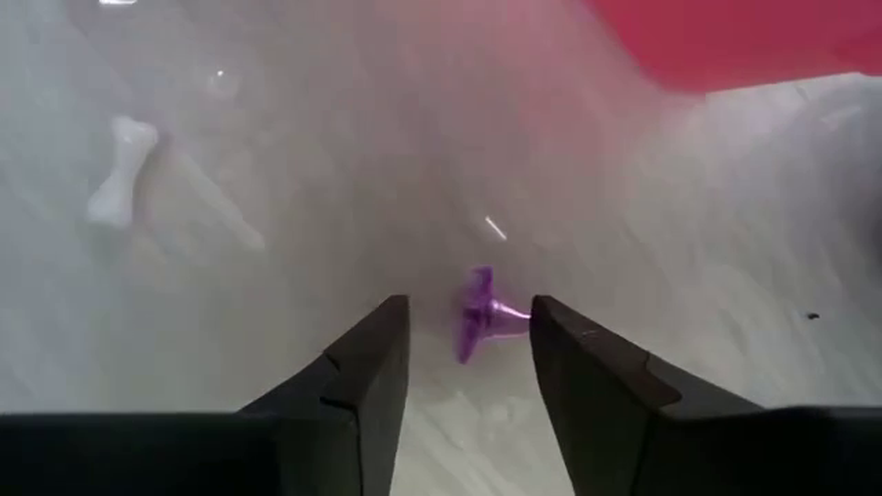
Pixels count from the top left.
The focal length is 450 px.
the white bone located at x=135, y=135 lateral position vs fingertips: 3.1 in to the left
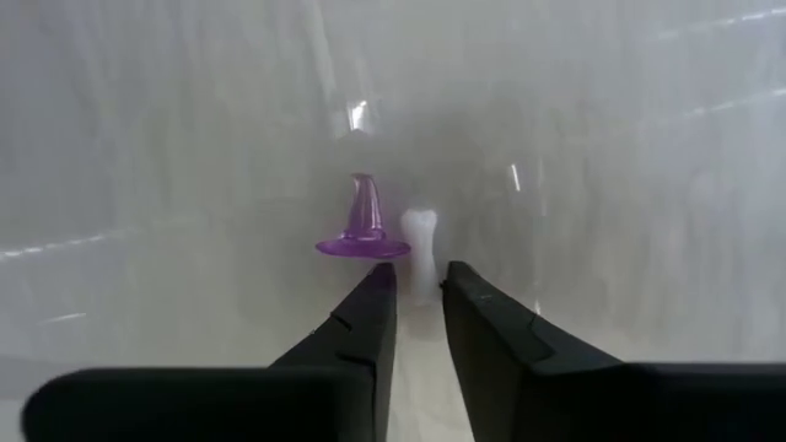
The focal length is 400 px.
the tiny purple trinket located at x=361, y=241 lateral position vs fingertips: 0.7 in to the left
